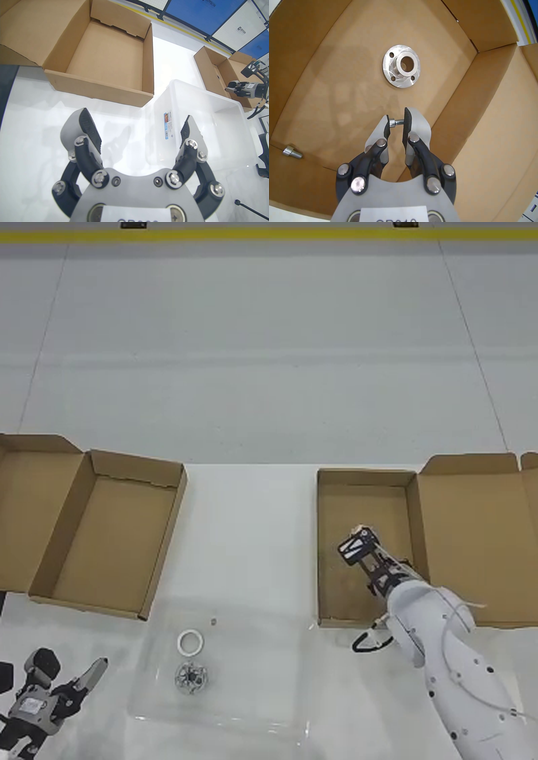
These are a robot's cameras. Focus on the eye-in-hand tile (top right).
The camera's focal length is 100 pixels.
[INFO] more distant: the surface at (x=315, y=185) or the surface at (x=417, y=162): the surface at (x=315, y=185)
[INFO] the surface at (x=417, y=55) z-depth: 145 millimetres
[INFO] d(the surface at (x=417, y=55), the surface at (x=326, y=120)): 154 millimetres
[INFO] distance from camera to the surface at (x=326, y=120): 135 millimetres
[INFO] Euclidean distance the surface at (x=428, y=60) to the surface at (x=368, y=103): 112 millimetres
